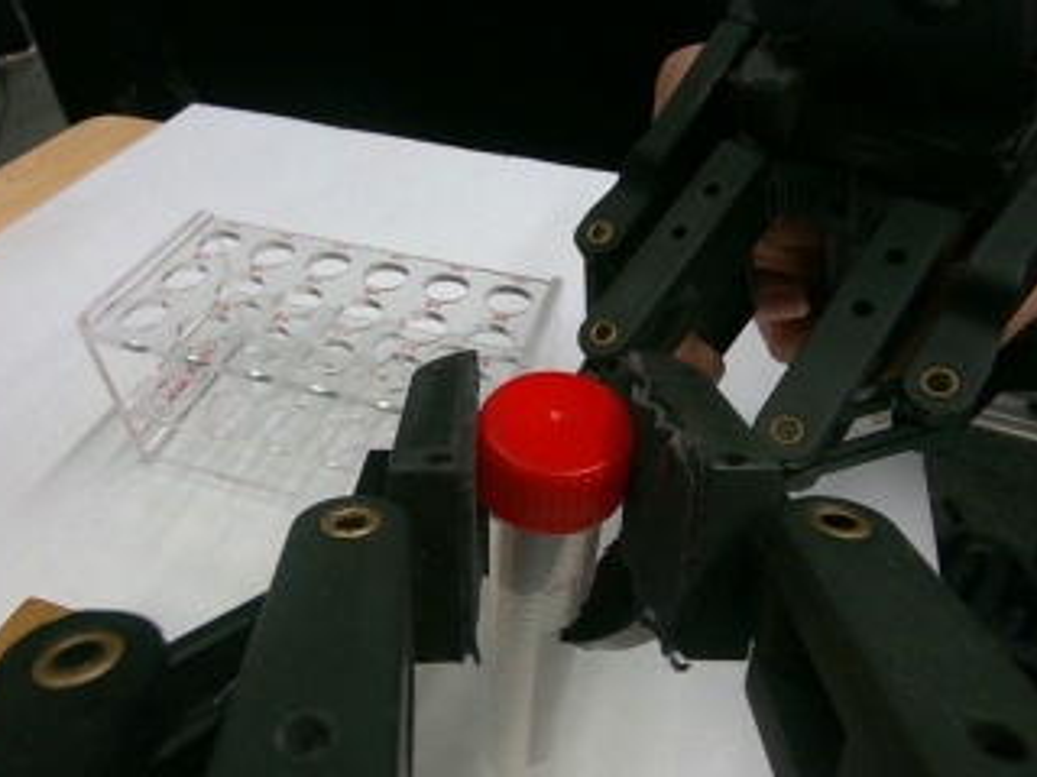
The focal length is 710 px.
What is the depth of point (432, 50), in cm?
94.5
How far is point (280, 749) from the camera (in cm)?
4.6
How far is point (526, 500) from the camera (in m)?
0.09
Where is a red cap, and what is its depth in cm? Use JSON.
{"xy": [555, 432], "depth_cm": 8.8}
